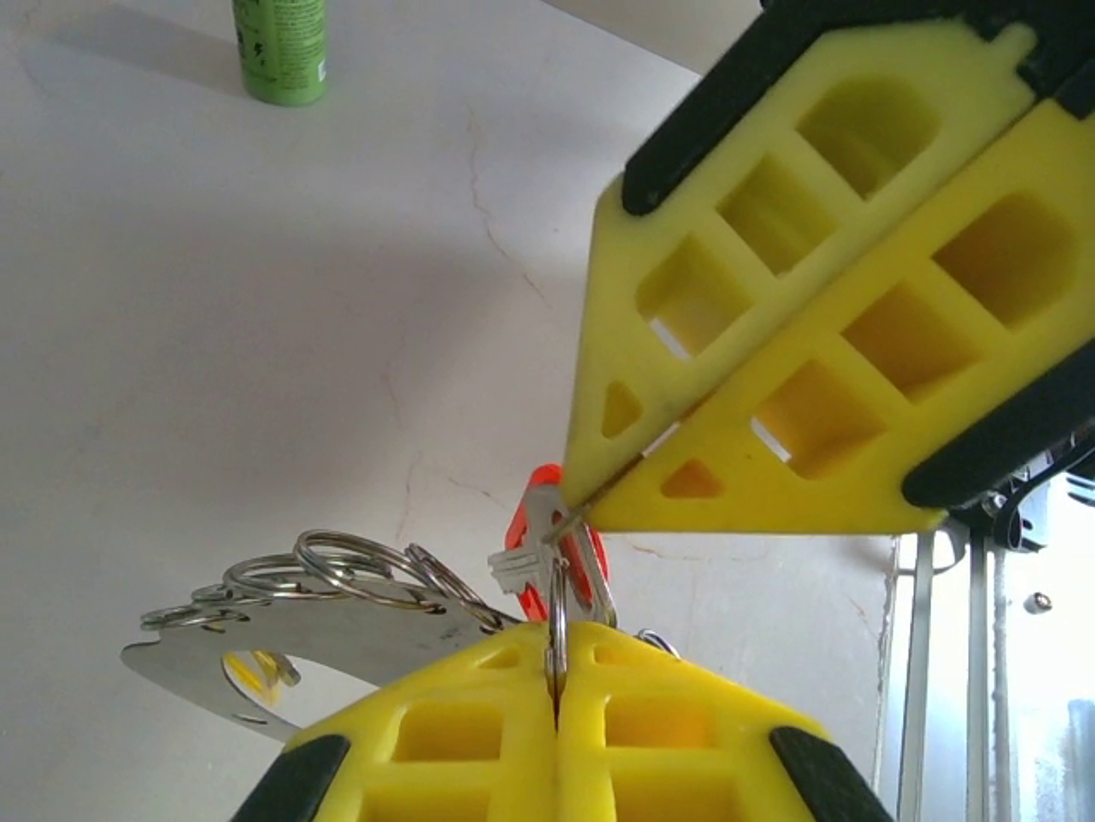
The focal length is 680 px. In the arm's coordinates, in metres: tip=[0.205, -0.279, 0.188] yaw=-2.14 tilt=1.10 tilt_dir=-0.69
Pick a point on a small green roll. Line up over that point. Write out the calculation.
Small green roll: at (284, 43)
Going straight down, the gripper lands at: (444, 804)
Offset right in the picture ≈ -0.131 m
Offset up in the picture ≈ 0.371 m
Picture right, in the arm's axes = (cos(yaw), sin(yaw)) = (cos(-2.14), sin(-2.14)) = (-0.539, -0.842)
Picture up, in the arm's axes = (-sin(yaw), cos(yaw)) = (0.842, -0.539)
Move = offset right · picture right + offset up · picture up = -0.131 · (-0.539, -0.842) + 0.371 · (0.842, -0.539) = (0.383, -0.090) m
Target = tip + move = (0.205, -0.279) + (0.383, -0.090) = (0.588, -0.369) m
Distance to move = √(0.383² + (-0.090)²) = 0.393 m
Lined up before the move (within 0.02 m)? 0.393 ≥ 0.02, so no
